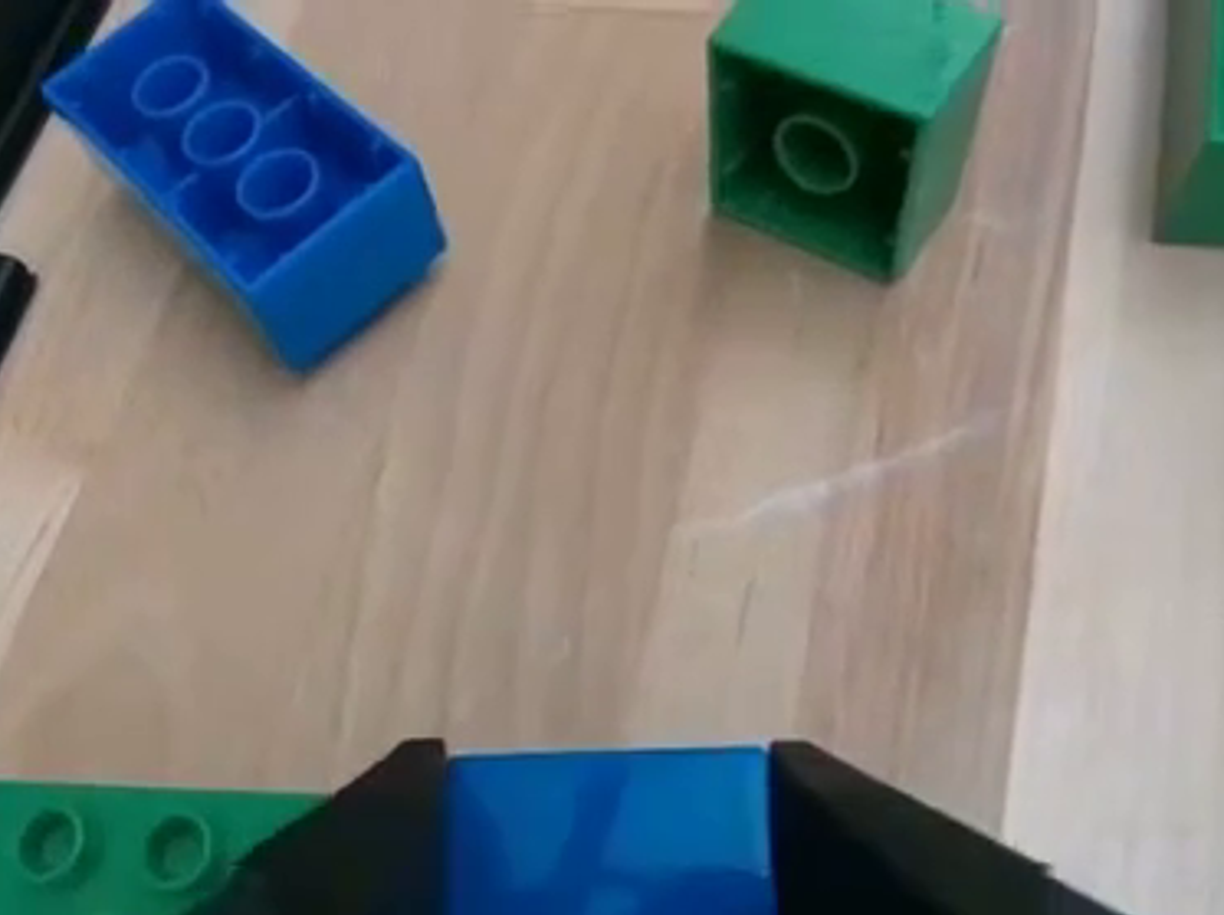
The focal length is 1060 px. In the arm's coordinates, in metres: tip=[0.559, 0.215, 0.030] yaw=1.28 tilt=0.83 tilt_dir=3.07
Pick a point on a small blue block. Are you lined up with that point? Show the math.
Small blue block: at (608, 860)
Going straight down, the gripper lands at: (626, 772)
Offset right in the image ≈ -0.001 m
Offset up in the image ≈ -0.011 m
Image right, in the arm's axes = (cos(yaw), sin(yaw)) = (cos(1.28), sin(1.28)) = (0.287, 0.958)
Image up, in the arm's axes = (-sin(yaw), cos(yaw)) = (-0.958, 0.287)
Move = offset right * image right + offset up * image up = -0.001 * (0.287, 0.958) + (-0.011) * (-0.958, 0.287) = (0.010, -0.004) m
Goal = tip + move = (0.559, 0.215) + (0.010, -0.004) = (0.569, 0.211) m
Length of the move = sqrt(0.010^2 + (-0.004)^2) = 0.011 m
Lined up (within 0.02 m)? 0.011 < 0.02, so yes
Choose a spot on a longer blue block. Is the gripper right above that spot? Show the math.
Longer blue block: at (247, 172)
Going straight down, the gripper lands at: (626, 772)
Offset right in the image ≈ -0.052 m
Offset up in the image ≈ 0.090 m
Image right, in the arm's axes = (cos(yaw), sin(yaw)) = (cos(1.28), sin(1.28)) = (0.287, 0.958)
Image up, in the arm's axes = (-sin(yaw), cos(yaw)) = (-0.958, 0.287)
Move = offset right * image right + offset up * image up = -0.052 * (0.287, 0.958) + 0.090 * (-0.958, 0.287) = (-0.101, -0.024) m
Goal = tip + move = (0.559, 0.215) + (-0.101, -0.024) = (0.458, 0.191) m
Length of the move = sqrt((-0.101)^2 + (-0.024)^2) = 0.104 m
Lined up (within 0.02 m)? 0.104 >= 0.02, so no
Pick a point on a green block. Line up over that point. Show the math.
Green block: at (73, 883)
Going straight down, the gripper lands at: (626, 772)
Offset right in the image ≈ -0.064 m
Offset up in the image ≈ -0.010 m
Image right, in the arm's axes = (cos(yaw), sin(yaw)) = (cos(1.28), sin(1.28)) = (0.287, 0.958)
Image up, in the arm's axes = (-sin(yaw), cos(yaw)) = (-0.958, 0.287)
Move = offset right * image right + offset up * image up = -0.064 * (0.287, 0.958) + (-0.010) * (-0.958, 0.287) = (-0.009, -0.064) m
Goal = tip + move = (0.559, 0.215) + (-0.009, -0.064) = (0.550, 0.151) m
Length of the move = sqrt((-0.009)^2 + (-0.064)^2) = 0.065 m
Lined up to begin with (within 0.02 m)? 0.065 >= 0.02, so no
